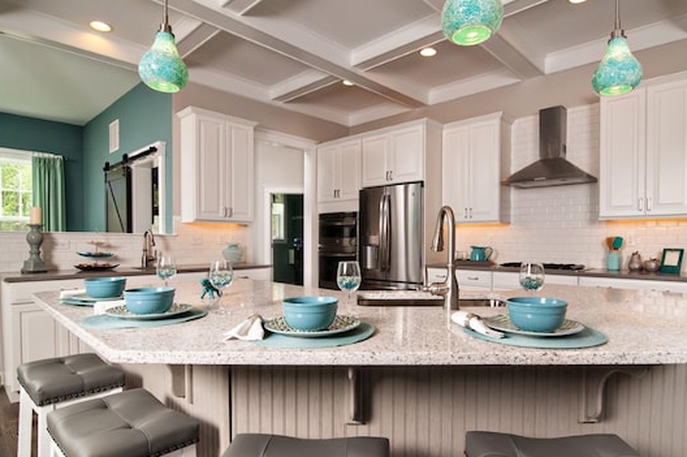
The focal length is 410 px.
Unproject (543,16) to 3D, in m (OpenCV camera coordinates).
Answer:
(1.60, -1.69, 3.32)

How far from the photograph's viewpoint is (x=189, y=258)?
425cm

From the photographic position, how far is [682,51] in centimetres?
334

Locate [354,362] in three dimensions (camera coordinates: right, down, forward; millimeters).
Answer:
(26, 304, 922)

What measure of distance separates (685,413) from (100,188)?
5555 mm

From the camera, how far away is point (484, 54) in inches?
153

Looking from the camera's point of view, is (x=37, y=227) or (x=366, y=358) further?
(x=37, y=227)

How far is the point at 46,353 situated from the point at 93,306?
1.83 m

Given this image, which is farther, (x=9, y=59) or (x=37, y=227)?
(x=9, y=59)

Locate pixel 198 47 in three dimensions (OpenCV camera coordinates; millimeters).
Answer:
(-1253, -1563, 3715)

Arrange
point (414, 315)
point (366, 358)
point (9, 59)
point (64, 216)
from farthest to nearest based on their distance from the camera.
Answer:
1. point (64, 216)
2. point (9, 59)
3. point (414, 315)
4. point (366, 358)

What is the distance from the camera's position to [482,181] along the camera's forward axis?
4.16m

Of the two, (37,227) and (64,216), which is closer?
(37,227)

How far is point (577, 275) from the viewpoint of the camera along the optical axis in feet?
10.7

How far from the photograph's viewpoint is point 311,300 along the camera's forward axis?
1212 mm

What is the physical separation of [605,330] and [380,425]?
0.72 m

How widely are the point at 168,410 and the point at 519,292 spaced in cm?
162

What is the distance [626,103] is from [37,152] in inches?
230

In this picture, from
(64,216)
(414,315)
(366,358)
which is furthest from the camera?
(64,216)

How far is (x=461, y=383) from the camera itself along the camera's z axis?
1.26 meters

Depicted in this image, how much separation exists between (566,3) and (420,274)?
2575mm

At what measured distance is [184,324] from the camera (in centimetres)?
125

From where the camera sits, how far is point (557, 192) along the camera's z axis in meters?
3.98
